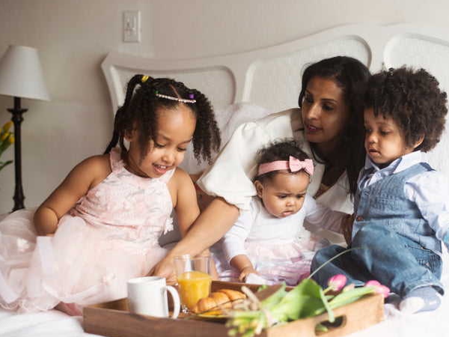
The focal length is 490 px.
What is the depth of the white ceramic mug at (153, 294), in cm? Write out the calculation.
Opposite edges: (127, 297), (179, 298)
Actual span: about 10.0 cm
Apparent span = sqrt((179 - 127)^2 + (298 - 297)^2) = 52 px
Distance = focal length * actual span / apparent span = 490 * 10.0 / 52 = 94.2 cm
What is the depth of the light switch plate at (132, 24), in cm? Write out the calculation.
Opposite edges: (131, 10), (131, 43)
Actual span: about 18.1 cm
Apparent span = 43 - 10 = 33 px
Distance = focal length * actual span / apparent span = 490 * 18.1 / 33 = 268.8 cm
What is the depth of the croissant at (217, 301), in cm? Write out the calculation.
Opposite edges: (190, 310), (245, 296)
Actual span: about 11.4 cm
Apparent span = sqrt((245 - 190)^2 + (310 - 296)^2) = 57 px
Distance = focal length * actual span / apparent span = 490 * 11.4 / 57 = 98.0 cm
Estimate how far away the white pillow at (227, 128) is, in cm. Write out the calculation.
Opposite edges: (179, 166), (254, 103)
Actual span: about 40.2 cm
Apparent span = sqrt((254 - 179)^2 + (166 - 103)^2) = 98 px
Distance = focal length * actual span / apparent span = 490 * 40.2 / 98 = 201.0 cm
